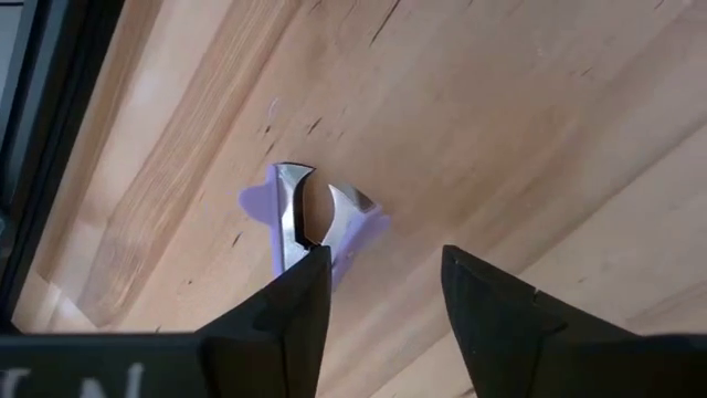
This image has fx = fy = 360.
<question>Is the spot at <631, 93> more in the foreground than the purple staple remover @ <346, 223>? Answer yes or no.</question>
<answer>yes</answer>
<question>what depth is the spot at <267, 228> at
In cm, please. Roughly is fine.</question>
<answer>14 centimetres</answer>
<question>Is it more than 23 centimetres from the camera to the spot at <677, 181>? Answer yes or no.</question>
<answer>no</answer>
